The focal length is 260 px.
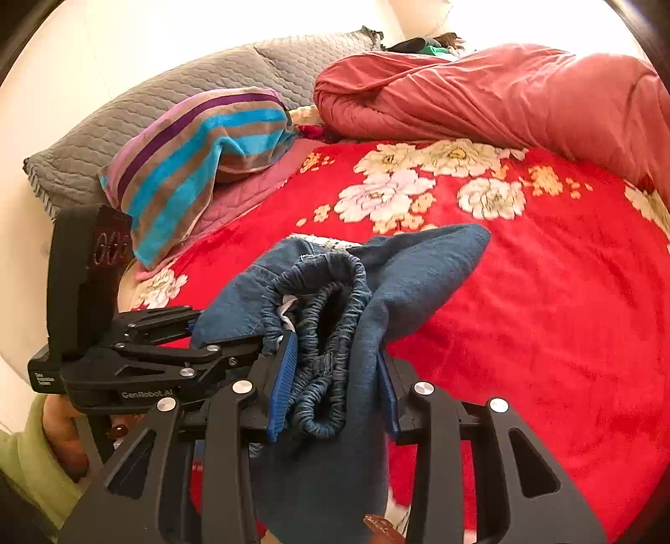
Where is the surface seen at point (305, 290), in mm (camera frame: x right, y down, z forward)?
(-14, 8, 129)

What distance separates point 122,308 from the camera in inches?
18.21

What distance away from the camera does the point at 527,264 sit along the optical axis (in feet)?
0.688

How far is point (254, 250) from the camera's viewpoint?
40.5cm

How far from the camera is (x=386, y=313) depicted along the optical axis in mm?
108

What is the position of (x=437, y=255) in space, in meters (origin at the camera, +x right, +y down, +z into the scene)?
(0.054, -0.010, 0.125)

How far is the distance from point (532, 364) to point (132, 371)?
10.02 inches

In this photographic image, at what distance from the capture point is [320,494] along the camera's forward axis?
0.081m

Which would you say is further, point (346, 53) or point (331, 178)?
point (346, 53)

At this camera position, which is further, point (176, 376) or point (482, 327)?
point (482, 327)

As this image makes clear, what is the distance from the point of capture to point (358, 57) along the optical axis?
581 millimetres

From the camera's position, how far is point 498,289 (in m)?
0.206

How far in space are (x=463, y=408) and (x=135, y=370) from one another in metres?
0.138

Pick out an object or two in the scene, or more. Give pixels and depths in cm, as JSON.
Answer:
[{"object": "striped pillow", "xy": [196, 159], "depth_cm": 50.7}]

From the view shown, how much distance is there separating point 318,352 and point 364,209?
297mm

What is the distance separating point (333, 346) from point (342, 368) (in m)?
0.011

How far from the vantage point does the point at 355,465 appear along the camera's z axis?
0.277 feet

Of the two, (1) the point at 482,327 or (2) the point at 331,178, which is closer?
(1) the point at 482,327
